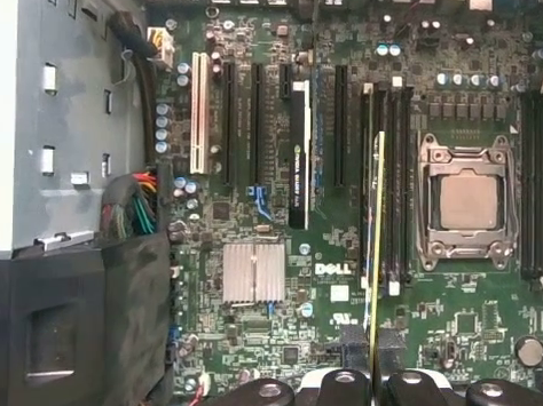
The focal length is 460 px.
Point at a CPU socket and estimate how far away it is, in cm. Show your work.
Pixel: (471, 200)
Edge pixels: (467, 148), (467, 259)
Size in pixels = 259 - 148 = 111 px
Physical size ≈ 8.3 cm
Distance = focal length × physical size / size in pixels = 460 × 8.3 / 111 = 34.4 cm
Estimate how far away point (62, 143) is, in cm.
22.2
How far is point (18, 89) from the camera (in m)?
0.189
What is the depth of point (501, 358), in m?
0.344
